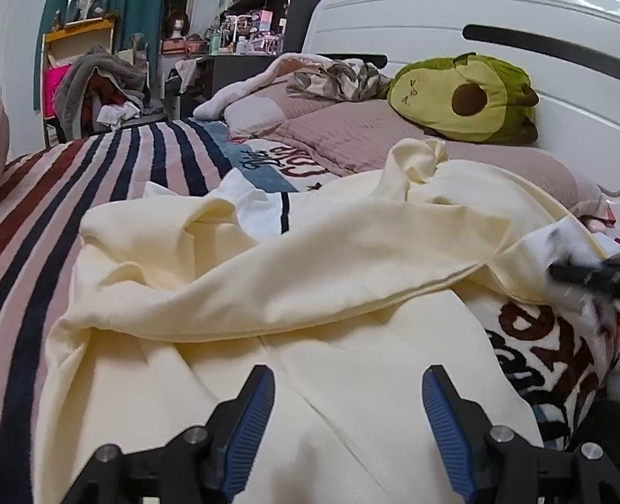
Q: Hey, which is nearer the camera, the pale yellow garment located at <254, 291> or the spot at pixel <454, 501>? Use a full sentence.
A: The nearer to the camera, of the pale yellow garment located at <254, 291> and the spot at pixel <454, 501>, is the spot at pixel <454, 501>.
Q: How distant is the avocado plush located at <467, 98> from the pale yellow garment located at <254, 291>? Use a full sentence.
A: A straight line from the pale yellow garment located at <254, 291> to the avocado plush located at <467, 98> would be 639 mm long.
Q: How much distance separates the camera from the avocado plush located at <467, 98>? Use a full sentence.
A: The range from the camera to the avocado plush located at <467, 98> is 582 mm.
